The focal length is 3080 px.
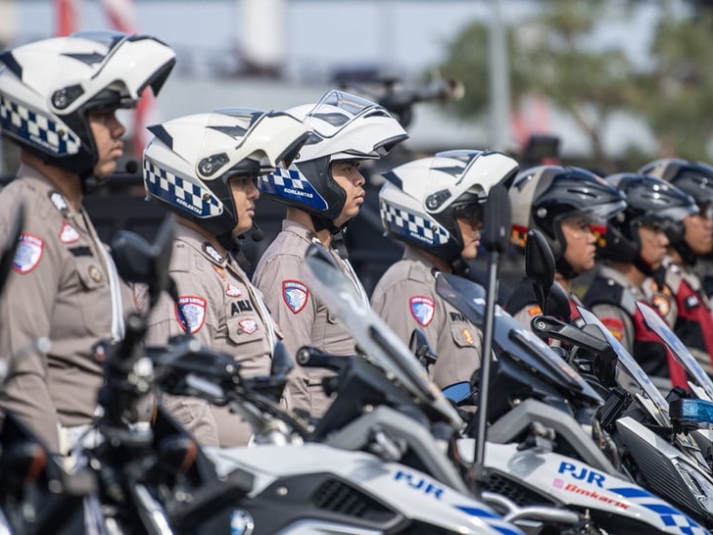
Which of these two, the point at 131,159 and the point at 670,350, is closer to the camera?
the point at 670,350

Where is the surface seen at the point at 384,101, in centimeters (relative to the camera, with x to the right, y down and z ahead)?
(19, -115, 2128)

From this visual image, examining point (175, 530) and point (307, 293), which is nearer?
point (175, 530)

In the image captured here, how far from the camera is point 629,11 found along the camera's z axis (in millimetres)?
64924

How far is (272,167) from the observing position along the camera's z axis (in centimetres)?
1131

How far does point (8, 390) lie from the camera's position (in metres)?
8.65

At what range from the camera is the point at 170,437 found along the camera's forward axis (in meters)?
8.93

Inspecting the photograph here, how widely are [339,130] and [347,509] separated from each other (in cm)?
503

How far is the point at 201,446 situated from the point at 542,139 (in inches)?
495

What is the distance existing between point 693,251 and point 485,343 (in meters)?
9.27

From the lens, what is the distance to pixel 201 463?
8413 mm

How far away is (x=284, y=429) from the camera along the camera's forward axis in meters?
8.79

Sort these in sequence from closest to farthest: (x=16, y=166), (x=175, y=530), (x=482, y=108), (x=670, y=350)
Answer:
(x=175, y=530) → (x=670, y=350) → (x=16, y=166) → (x=482, y=108)

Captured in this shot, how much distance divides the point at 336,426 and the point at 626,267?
7.97 m

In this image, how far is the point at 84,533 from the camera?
7870 millimetres

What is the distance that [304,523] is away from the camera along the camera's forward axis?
810cm

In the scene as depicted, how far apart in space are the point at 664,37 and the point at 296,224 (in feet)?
173

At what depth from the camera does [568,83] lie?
61.3m

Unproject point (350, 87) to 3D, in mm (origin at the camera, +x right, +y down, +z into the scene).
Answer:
(-45, -1280, 21940)

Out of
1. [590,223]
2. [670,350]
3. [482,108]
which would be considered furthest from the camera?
[482,108]

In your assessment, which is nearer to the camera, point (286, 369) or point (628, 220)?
point (286, 369)

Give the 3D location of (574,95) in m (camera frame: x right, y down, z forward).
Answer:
(4.38, -3.45, 61.82)

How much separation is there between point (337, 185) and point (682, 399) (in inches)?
107
